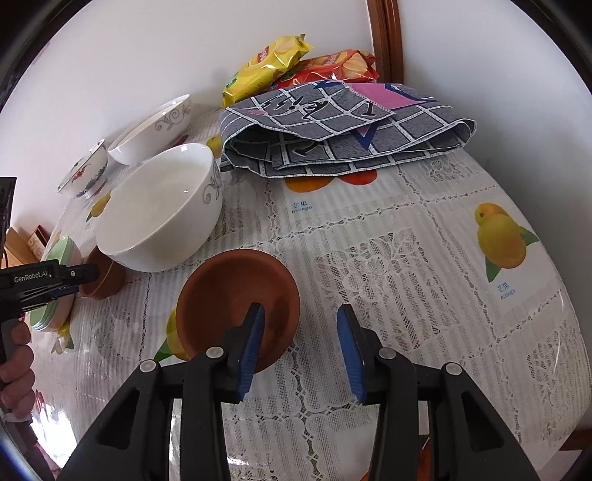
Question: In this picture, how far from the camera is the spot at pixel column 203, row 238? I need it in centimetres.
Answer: 15.6cm.

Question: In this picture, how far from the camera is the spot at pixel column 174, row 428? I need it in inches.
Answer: 3.9in.

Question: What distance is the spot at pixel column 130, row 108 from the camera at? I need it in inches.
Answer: 13.8in.

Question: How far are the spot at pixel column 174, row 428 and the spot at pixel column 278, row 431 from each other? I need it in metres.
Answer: 0.074m.

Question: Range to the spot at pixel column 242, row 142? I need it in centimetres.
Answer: 18.4cm.

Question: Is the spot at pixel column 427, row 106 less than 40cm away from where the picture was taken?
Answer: Yes.

